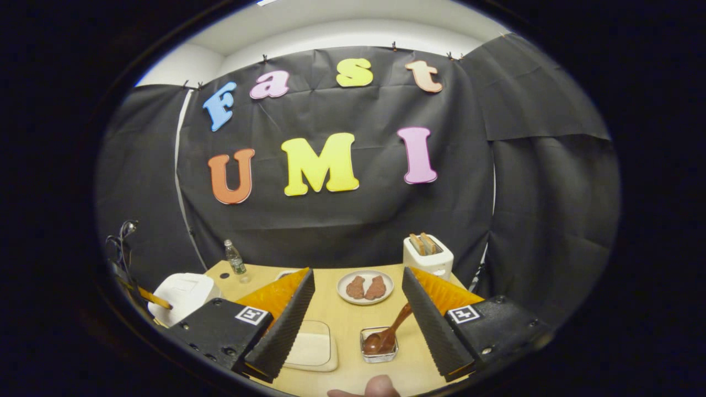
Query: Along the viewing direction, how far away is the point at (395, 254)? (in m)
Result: 0.850 m
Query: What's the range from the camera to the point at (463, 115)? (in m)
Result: 0.755 m
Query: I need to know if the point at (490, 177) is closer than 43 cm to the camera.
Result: no
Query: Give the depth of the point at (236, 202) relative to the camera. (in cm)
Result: 79.6 cm
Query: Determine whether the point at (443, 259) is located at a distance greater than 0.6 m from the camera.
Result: no
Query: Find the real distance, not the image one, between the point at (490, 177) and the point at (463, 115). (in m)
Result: 0.436 m
